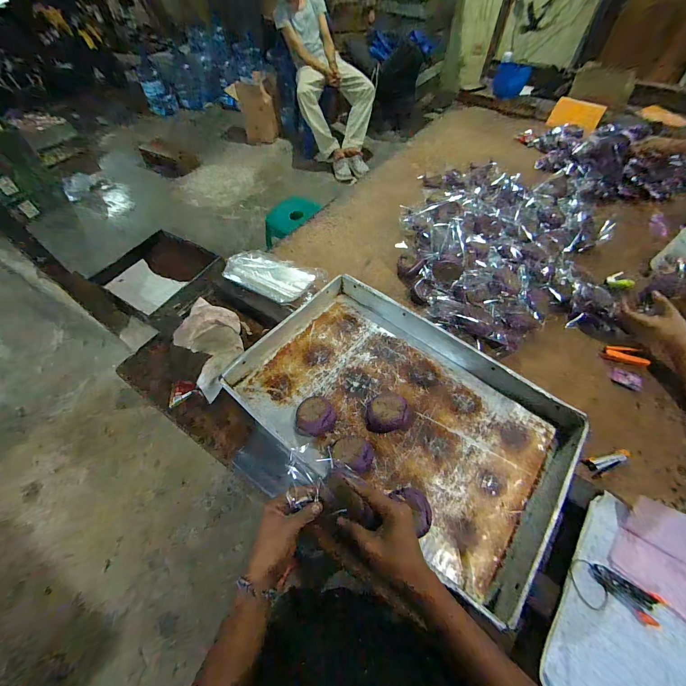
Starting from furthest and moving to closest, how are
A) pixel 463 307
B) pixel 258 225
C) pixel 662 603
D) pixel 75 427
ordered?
pixel 258 225 > pixel 75 427 > pixel 463 307 > pixel 662 603

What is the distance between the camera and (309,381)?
2.251 feet

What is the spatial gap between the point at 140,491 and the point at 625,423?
64.86 inches

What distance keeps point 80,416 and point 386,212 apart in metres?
1.657

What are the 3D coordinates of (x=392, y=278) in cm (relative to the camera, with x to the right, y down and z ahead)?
(15.0, -19.7, 93.7)

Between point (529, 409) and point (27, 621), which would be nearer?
point (529, 409)

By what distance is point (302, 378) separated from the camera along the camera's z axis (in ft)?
2.264

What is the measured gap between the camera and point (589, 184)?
116.0 centimetres

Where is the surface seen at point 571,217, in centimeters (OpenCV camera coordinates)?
(75.3, -41.4, 101.7)

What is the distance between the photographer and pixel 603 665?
452mm

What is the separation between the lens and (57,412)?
1481 mm

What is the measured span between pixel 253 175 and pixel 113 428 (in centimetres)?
198.8

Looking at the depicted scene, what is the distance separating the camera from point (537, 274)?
823 millimetres

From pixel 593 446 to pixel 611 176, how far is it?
111.5 centimetres

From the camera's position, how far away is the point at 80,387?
1557 mm

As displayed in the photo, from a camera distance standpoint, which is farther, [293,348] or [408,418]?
[293,348]

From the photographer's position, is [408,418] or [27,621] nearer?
[408,418]

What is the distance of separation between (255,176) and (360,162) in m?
0.811

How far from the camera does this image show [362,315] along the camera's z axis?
0.797 metres

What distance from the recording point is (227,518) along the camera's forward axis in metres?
1.241

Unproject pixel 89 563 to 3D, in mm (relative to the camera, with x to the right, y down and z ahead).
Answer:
(-942, 822, 1148)

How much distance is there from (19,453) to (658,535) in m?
2.129

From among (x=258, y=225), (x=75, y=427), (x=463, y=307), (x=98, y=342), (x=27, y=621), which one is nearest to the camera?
(x=463, y=307)
